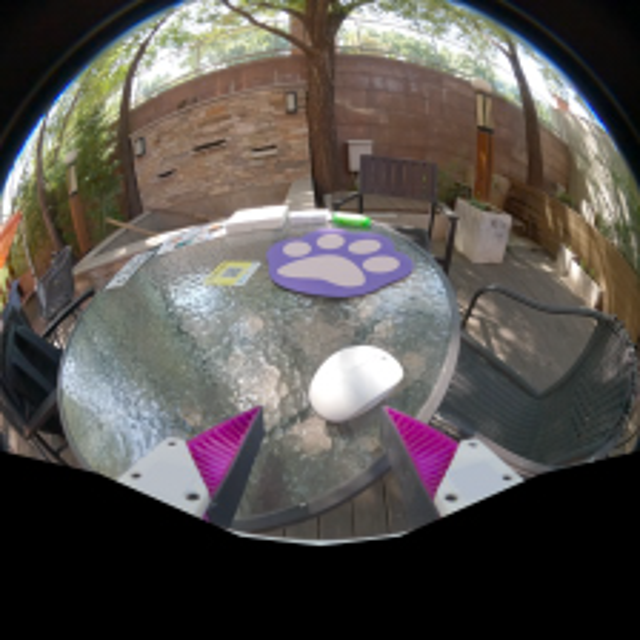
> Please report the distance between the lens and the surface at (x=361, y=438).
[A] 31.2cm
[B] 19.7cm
B
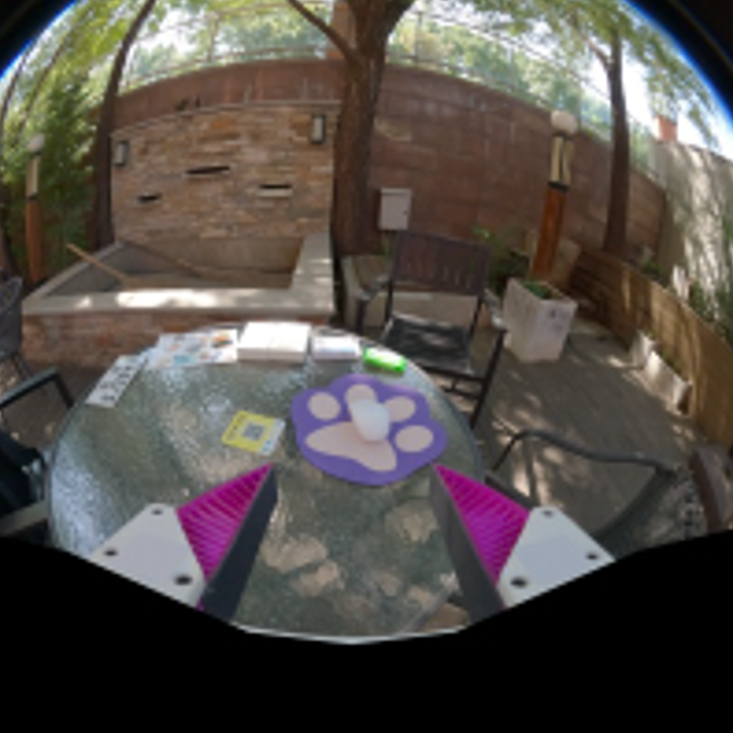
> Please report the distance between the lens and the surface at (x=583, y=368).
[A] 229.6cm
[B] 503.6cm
A
